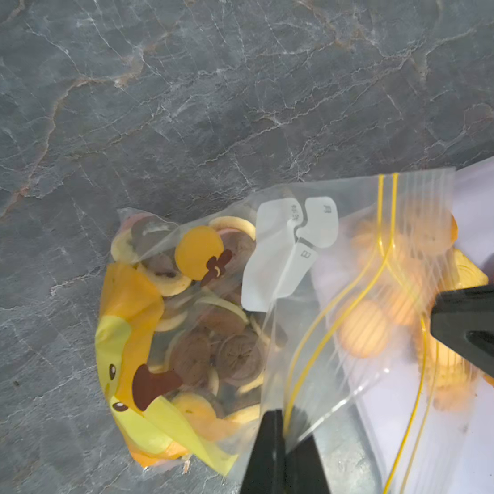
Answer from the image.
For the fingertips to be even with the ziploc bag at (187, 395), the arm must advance 4 centimetres.
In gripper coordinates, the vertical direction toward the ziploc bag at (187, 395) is down.
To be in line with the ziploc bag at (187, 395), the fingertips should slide 5 centimetres left.
